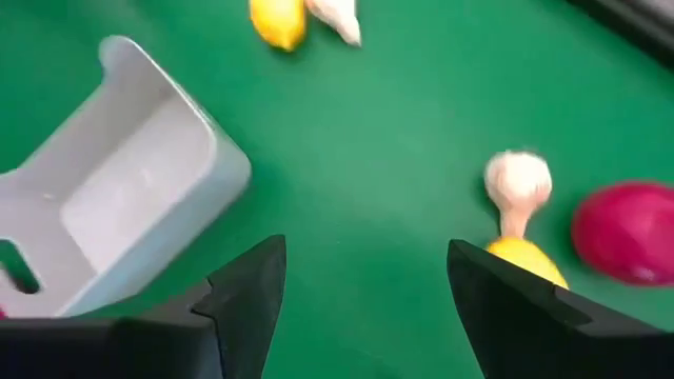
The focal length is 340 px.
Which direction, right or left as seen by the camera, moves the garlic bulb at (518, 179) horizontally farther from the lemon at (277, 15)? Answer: Right.
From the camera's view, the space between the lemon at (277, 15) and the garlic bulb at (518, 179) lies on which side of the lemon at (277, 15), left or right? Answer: Right.
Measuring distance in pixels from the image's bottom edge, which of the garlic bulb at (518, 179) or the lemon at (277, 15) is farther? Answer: The lemon.
